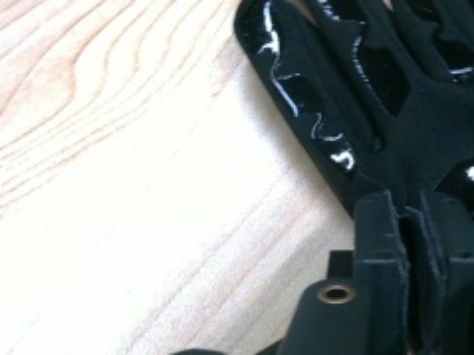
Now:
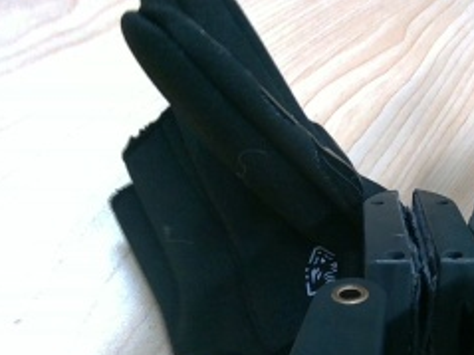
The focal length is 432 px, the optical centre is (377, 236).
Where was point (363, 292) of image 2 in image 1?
on the gripper
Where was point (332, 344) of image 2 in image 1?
on the gripper
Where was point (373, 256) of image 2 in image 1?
on the gripper
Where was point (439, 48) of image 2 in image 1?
out of view
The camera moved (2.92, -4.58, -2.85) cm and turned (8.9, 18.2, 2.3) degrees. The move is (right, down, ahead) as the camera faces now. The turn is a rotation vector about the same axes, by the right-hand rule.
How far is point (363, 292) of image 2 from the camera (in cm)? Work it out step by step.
Same point in image 1: it moves with the camera, so can't triangulate
Depth ≈ 7.7 cm
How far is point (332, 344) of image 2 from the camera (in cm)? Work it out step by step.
Same point in image 1: it moves with the camera, so can't triangulate
Depth ≈ 6.4 cm
